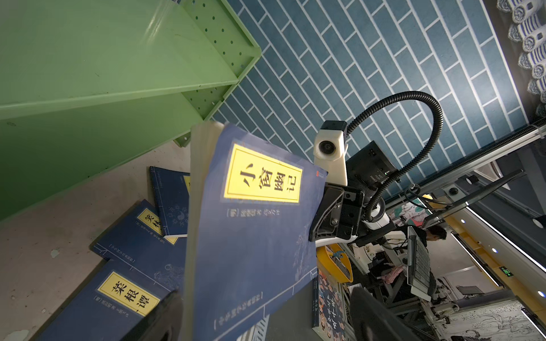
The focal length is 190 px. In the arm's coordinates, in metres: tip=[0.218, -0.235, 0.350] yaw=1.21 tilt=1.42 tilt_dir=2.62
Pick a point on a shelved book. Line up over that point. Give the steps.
Shelved book: pixel (133, 243)
Where the gripper would land: (221, 317)
Error right in the picture ≈ -0.021 m
Error up in the picture ≈ 0.185 m
Picture right, in the arm's axes = (cos(yaw), sin(yaw)) = (cos(1.21), sin(1.21)) = (0.353, 0.936)
Picture up, in the arm's axes = (-sin(yaw), cos(yaw)) = (-0.936, 0.353)
Move = error right × picture right + error up × picture up = -0.021 × (0.353, 0.936) + 0.185 × (-0.936, 0.353) = (-0.181, 0.046) m
Goal = tip + move = (0.218, -0.235) + (-0.181, 0.046) = (0.037, -0.189) m
Length of the move = √((-0.181)² + 0.046²) = 0.187 m
Already lined up (within 0.02 m)? 0.187 ≥ 0.02, so no
